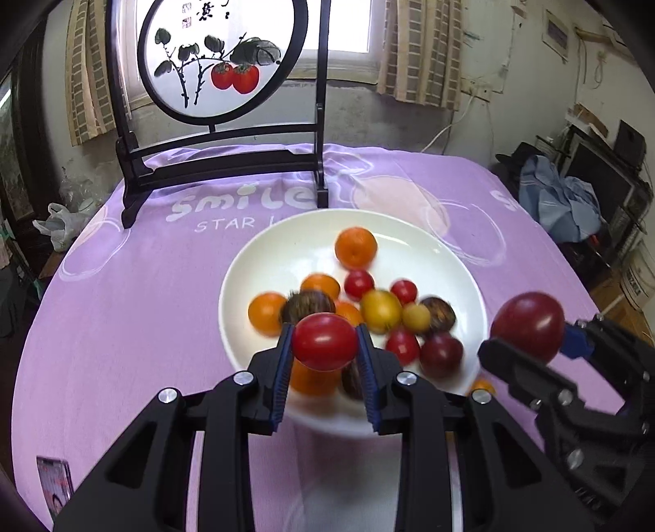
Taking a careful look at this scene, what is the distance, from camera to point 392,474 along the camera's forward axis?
0.469 ft

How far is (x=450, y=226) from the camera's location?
1.122ft

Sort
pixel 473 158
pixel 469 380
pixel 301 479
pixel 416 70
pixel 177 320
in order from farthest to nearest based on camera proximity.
pixel 473 158
pixel 416 70
pixel 177 320
pixel 469 380
pixel 301 479

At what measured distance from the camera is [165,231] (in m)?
0.314

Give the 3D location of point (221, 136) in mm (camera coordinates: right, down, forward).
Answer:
(-161, -210, 333)

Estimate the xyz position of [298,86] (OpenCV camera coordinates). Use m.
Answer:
(-0.098, -0.700, 0.774)

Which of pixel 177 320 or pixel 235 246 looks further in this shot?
pixel 235 246

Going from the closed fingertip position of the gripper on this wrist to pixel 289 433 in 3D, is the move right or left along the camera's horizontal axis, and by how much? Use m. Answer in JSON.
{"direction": "left", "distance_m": 0.027}

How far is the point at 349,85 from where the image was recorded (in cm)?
78.8

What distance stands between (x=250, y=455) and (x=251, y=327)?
0.375ft

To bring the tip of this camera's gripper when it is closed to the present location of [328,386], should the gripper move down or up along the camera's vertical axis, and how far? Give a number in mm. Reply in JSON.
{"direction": "down", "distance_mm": 50}

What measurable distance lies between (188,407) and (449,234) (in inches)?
14.14

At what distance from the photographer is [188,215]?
1.106ft

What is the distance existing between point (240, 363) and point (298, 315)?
5.7 centimetres

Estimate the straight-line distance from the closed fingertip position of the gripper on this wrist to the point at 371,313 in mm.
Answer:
87

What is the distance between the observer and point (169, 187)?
0.410m

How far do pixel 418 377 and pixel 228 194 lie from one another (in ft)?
1.276

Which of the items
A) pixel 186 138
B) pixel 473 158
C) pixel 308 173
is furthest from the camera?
pixel 473 158

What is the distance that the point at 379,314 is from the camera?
20.5cm

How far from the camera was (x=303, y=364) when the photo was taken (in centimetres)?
10.7

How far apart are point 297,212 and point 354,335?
27.2 cm

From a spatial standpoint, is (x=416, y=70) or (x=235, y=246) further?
(x=416, y=70)

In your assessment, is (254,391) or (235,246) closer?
(254,391)

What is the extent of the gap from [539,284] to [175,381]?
0.473 metres

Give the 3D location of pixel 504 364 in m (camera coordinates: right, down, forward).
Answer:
(0.079, 0.041, 0.083)

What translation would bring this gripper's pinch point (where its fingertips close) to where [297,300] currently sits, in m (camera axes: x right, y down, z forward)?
(-0.019, -0.012, 0.053)

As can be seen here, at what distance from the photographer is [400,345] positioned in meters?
0.189
